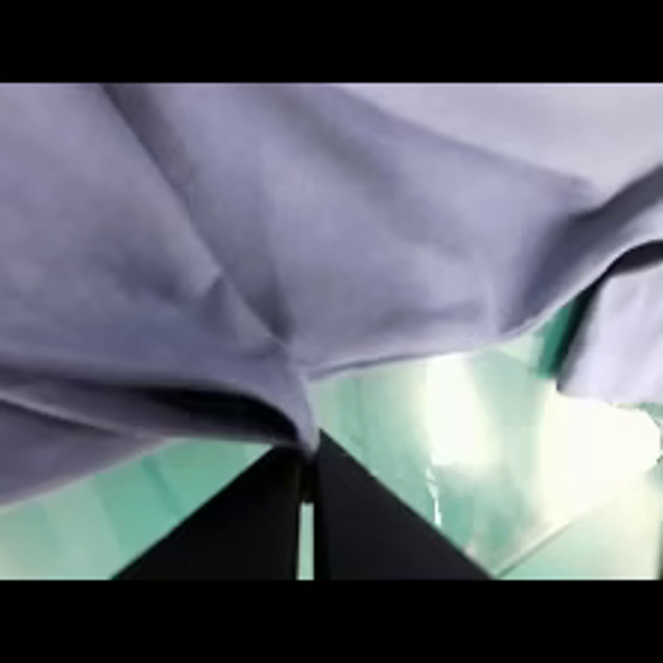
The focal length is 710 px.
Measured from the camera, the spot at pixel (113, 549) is 229 mm away.
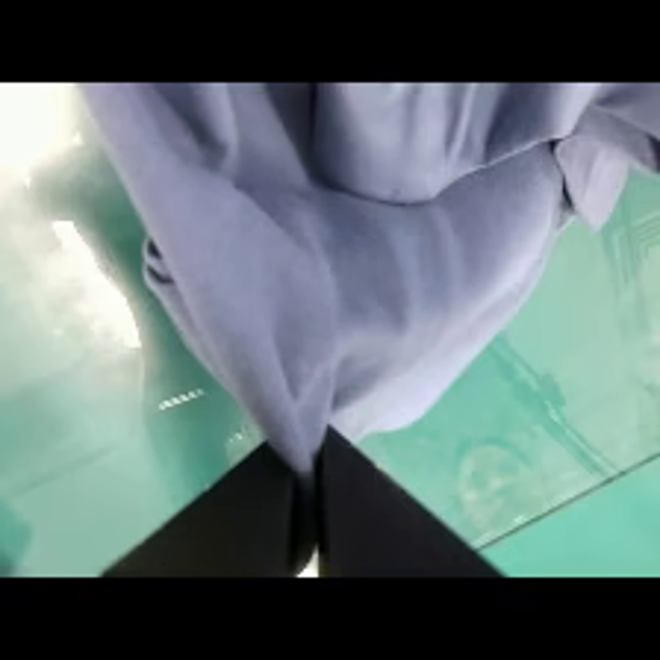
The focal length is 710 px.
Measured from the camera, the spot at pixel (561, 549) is 394 mm away.
